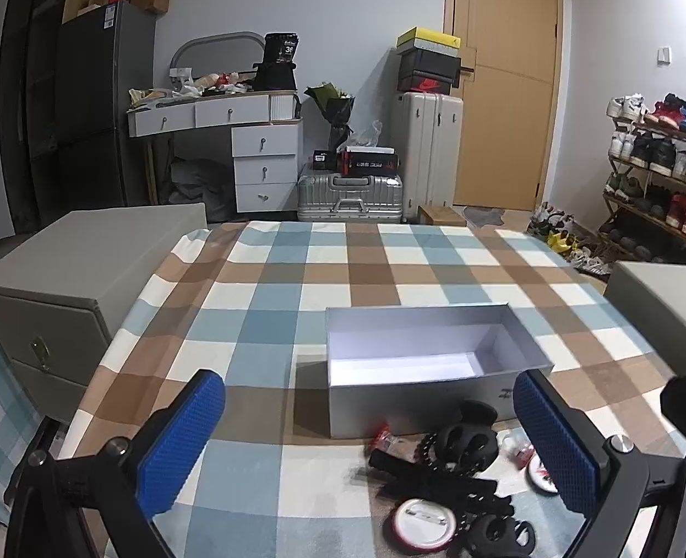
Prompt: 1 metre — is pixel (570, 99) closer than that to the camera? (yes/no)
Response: No.

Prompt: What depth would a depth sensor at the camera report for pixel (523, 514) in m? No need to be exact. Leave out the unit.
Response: 0.2

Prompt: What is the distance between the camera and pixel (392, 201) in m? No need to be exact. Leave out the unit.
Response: 1.5

